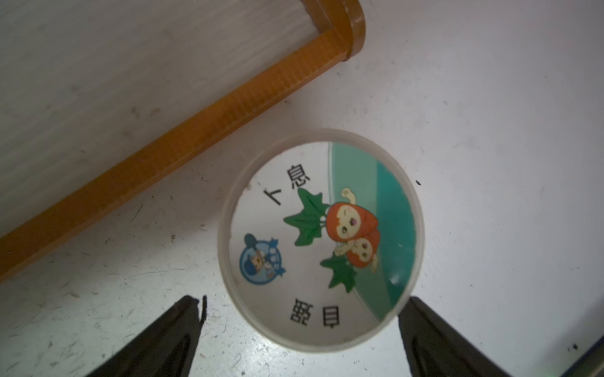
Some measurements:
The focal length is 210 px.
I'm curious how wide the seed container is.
About 82 mm
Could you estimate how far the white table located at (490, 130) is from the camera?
About 184 mm
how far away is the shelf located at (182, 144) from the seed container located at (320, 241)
About 110 mm
